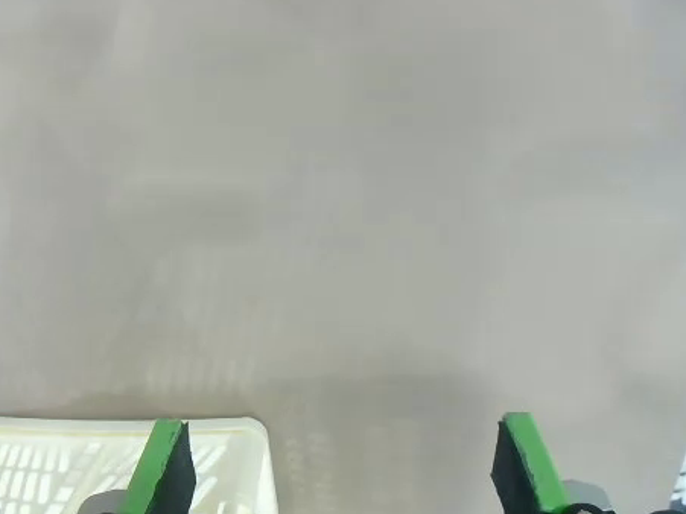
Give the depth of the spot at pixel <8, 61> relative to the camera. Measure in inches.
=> That's 11.6 inches.
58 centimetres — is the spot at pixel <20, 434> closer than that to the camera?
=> Yes.
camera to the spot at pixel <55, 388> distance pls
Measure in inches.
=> The camera is 14.3 inches from the spot at pixel <55, 388>.
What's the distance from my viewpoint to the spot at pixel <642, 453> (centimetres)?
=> 39.9 centimetres from the camera.
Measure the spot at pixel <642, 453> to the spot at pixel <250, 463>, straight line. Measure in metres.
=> Roughly 0.322 metres in a straight line.
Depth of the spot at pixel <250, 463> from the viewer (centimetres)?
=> Somewhere near 33.5 centimetres.
